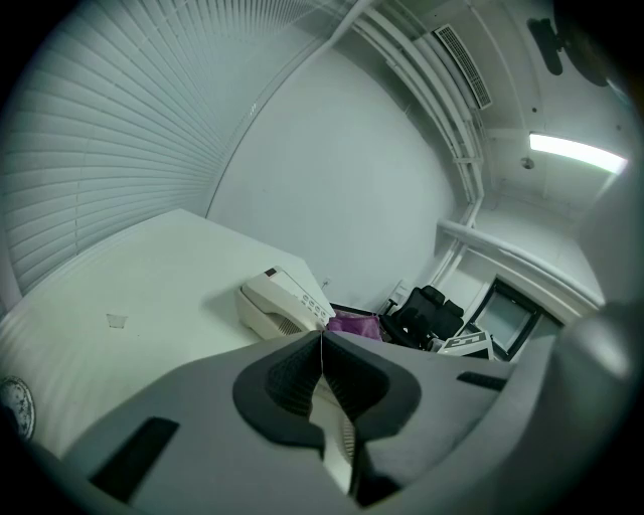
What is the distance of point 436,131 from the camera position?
4.780 ft

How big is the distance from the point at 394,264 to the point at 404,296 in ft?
2.250

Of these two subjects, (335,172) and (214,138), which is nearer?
(214,138)

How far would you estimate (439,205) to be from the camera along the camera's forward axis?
1988mm

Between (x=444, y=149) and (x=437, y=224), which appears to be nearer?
(x=444, y=149)

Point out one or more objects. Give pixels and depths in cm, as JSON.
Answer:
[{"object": "purple cloth", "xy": [354, 325], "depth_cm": 22.2}, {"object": "telephone", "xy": [284, 303], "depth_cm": 21.7}]

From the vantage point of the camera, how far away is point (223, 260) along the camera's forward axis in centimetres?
38.0

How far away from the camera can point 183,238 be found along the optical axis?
1.115ft

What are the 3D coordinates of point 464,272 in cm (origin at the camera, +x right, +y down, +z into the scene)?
(226.9, 27.0, 195.1)

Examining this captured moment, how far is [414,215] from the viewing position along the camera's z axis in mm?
1865

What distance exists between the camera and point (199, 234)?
411 mm

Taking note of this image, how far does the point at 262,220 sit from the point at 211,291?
108.7 cm

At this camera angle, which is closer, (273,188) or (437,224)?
(273,188)

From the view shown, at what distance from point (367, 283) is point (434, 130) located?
7.746 ft

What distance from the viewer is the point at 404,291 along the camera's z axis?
2334 millimetres

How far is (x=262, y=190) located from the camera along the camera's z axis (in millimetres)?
1132

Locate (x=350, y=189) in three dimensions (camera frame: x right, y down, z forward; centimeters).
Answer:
(25.5, -65.3, 141.8)

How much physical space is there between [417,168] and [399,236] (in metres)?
0.921
